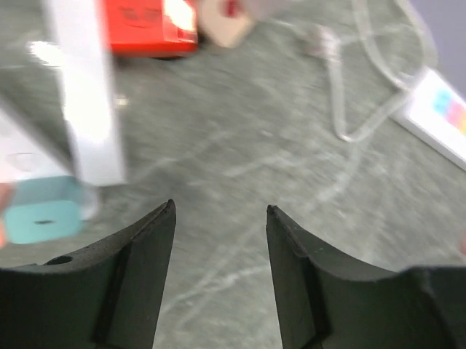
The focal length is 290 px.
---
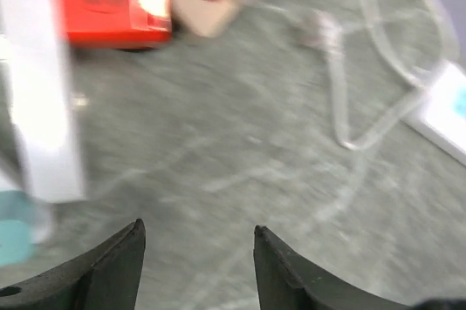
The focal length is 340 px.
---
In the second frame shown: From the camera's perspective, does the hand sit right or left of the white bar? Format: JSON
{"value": "right"}
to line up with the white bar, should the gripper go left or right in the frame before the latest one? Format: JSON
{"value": "left"}
